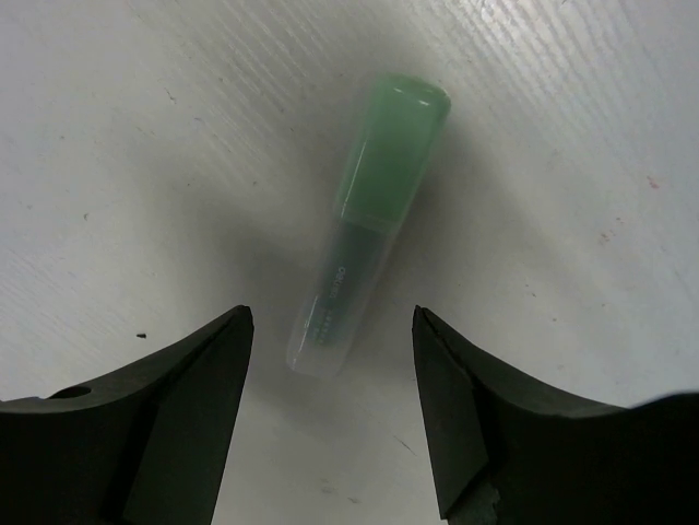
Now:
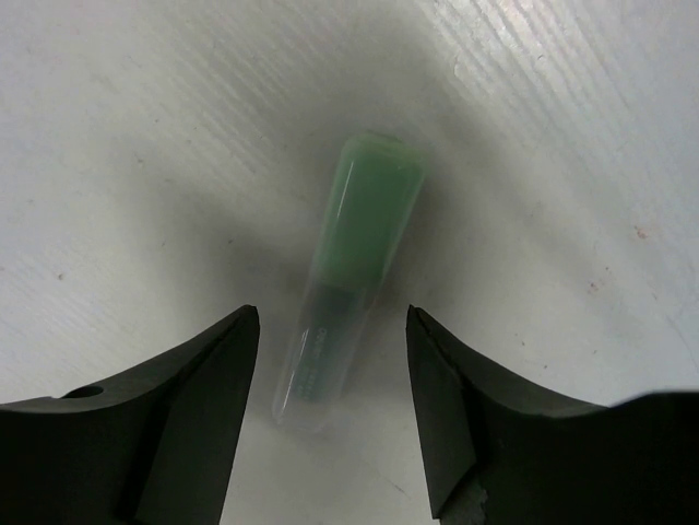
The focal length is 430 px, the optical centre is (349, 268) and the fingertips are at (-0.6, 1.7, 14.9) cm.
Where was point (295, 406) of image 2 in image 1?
[309, 350]
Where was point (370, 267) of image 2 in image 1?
[392, 204]
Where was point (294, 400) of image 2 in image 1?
[309, 344]
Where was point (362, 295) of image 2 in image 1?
[382, 235]
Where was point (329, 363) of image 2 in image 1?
[348, 302]
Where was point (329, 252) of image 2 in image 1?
[352, 186]
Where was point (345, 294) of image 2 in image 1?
[366, 231]
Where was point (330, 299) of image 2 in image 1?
[351, 236]
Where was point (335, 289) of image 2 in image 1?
[356, 226]
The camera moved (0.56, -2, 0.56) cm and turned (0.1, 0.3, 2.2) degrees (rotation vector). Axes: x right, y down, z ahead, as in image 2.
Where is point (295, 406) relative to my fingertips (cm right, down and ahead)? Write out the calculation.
In image 1: (309, 350)
Lens distortion: small
Corrected for the turn = (309, 350) rotated by (-0.1, -0.3, -2.2) degrees = (310, 352)
Parallax in y = 352 - 406 = -54 px
Pixels from centre = 352 - 268 = 84 px
Depth = (focal length × move down - pixels from centre × move ahead) / parallax = (430 × (-2) - 84 × 0.56) / (-54) = (-860 - 47.04) / (-54) = -907.04 / (-54) = 16.8 cm
Right of the camera = (x - centre x) × depth / focal length = (295 - 349) × 16.8 / 430 = -2.1 cm
Down from the camera = (y - centre y) × depth / focal length = (406 - 268) × 16.8 / 430 = 5.4 cm
From the fingertips = (right, down, depth) - fingertips = (-2.1, 5.4, 16.8) - (-0.6, 1.7, 14.9) = (-1.5, 3.7, 1.9) cm
Between the fingers? no
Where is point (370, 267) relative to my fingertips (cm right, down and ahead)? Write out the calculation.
In image 1: (392, 204)
Lens distortion: small
Corrected for the turn = (392, 204) rotated by (-0.1, -0.3, -2.2) degrees = (387, 203)
Parallax in y = 203 - 267 = -64 px
Pixels from centre = 203 - 268 = -65 px
Depth = (focal length × move down - pixels from centre × move ahead) / parallax = (430 × (-2) - (-65) × 0.56) / (-64) = (-860 - (-36.4)) / (-64) = -823.6 / (-64) = 12.9 cm
Right of the camera = (x - centre x) × depth / focal length = (370 - 349) × 12.9 / 430 = 0.6 cm
Down from the camera = (y - centre y) × depth / focal length = (267 - 268) × 12.9 / 430 = 0.0 cm
From the fingertips = (right, down, depth) - fingertips = (0.6, 0.0, 12.9) - (-0.6, 1.7, 14.9) = (1.2, -1.7, -2.0) cm
Between the fingers? no
